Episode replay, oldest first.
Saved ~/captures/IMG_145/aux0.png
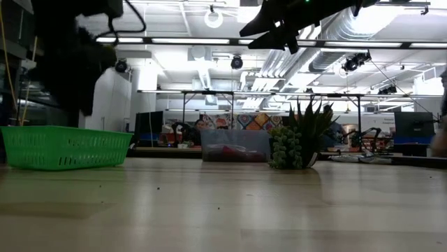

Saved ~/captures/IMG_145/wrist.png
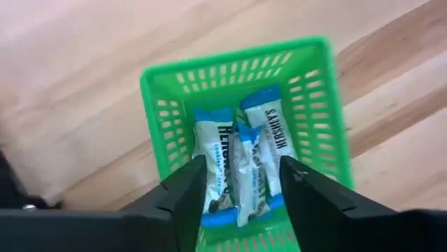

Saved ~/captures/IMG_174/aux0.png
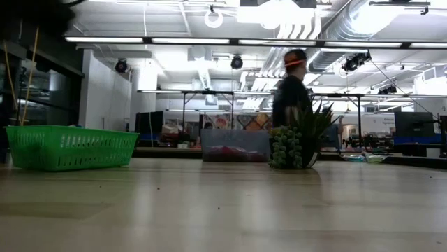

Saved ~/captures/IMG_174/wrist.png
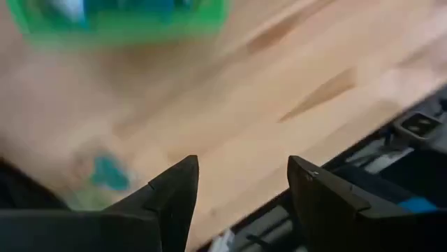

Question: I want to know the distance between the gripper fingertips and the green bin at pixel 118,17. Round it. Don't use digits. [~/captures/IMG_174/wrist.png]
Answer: twelve centimetres

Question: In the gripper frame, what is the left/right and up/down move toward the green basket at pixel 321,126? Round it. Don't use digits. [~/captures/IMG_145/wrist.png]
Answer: right by six centimetres and up by zero centimetres

